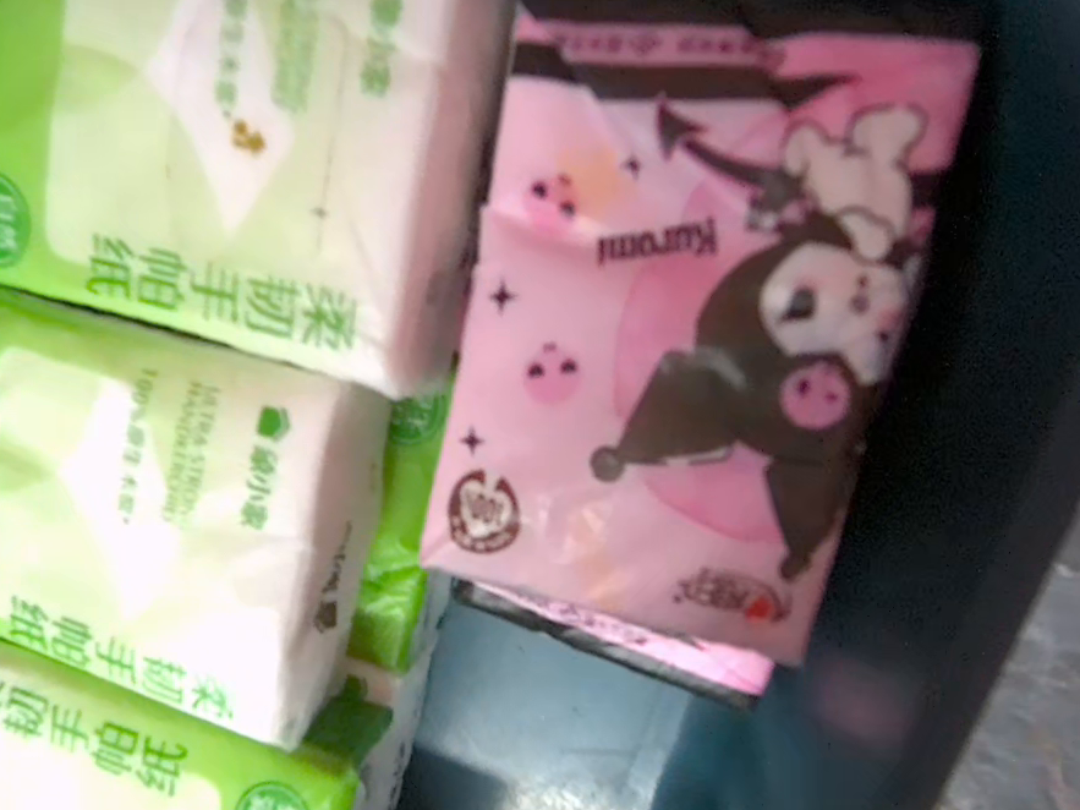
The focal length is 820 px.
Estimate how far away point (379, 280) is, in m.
0.103
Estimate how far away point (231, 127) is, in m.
0.105
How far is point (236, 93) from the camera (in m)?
0.104
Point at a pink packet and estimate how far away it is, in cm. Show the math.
Pixel: (683, 328)
Opposite edges: (479, 254), (895, 354)
Span in pixels = sqrt((895 - 479)**2 + (354 - 254)**2) = 428 px
Real span ~ 5.0 cm
Distance = focal length * real span / span in pixels = 820 * 5.0 / 428 = 9.6 cm
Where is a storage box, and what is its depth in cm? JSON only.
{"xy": [1076, 390], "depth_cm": 8.4}
